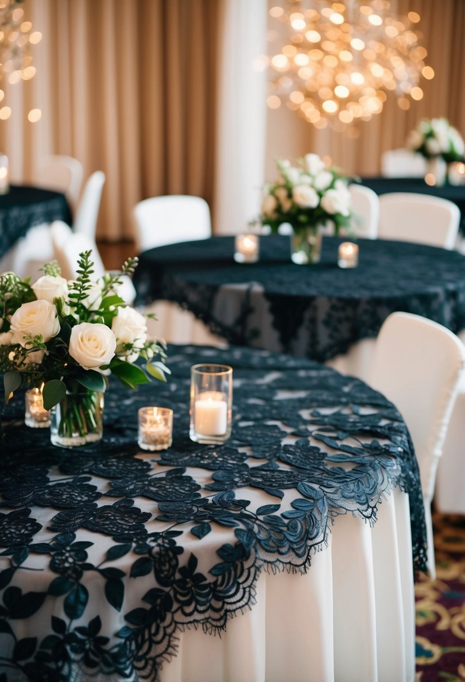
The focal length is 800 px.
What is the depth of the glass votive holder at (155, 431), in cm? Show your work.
Edges: (154, 406), (154, 451)
Real size ≈ 9.1 cm
Size in the image = 451 - 406 = 45 px
Distance from the camera = focal length × real size / size in the image = 800 × 9.1 / 45 = 161.8 cm
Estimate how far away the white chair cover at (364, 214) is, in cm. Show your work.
Edges: (363, 186), (366, 238)
Real size ≈ 31.5 cm
Size in the image = √((366 - 363)² + (238 - 186)²) = 52 px
Distance from the camera = focal length × real size / size in the image = 800 × 31.5 / 52 = 484.6 cm
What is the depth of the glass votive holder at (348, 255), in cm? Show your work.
Edges: (348, 241), (348, 268)
Real size ≈ 11.5 cm
Size in the image = 268 - 241 = 27 px
Distance from the camera = focal length × real size / size in the image = 800 × 11.5 / 27 = 340.7 cm
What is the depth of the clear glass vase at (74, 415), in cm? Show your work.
Edges: (77, 393), (77, 446)
Real size ≈ 10.8 cm
Size in the image = 446 - 393 = 53 px
Distance from the camera = focal length × real size / size in the image = 800 × 10.8 / 53 = 163.0 cm
